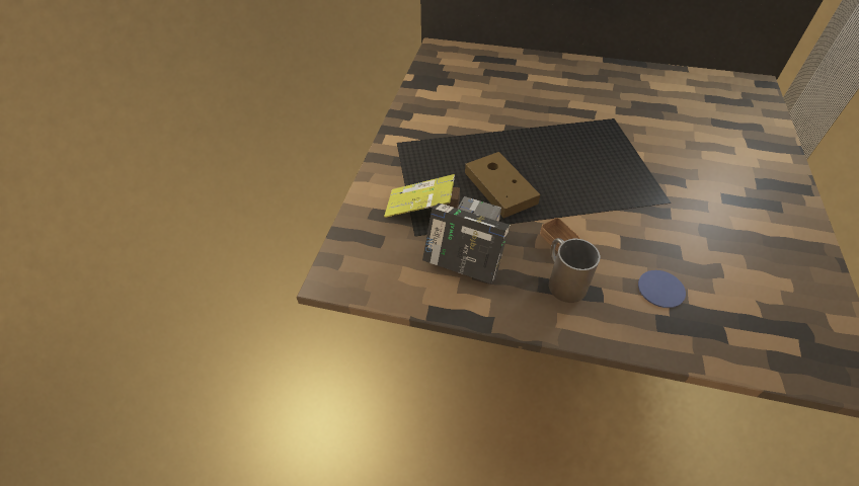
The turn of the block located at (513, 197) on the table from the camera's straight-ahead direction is 27 deg.
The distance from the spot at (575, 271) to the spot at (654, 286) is 22.5 cm.
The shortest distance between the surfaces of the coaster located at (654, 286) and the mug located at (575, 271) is 11.0 cm.
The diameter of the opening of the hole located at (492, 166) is 2.9 cm.
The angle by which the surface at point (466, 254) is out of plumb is 26 deg.
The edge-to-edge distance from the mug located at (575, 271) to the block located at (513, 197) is 15.9 cm.
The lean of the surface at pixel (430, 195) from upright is 66 deg.
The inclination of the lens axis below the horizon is 50 deg.
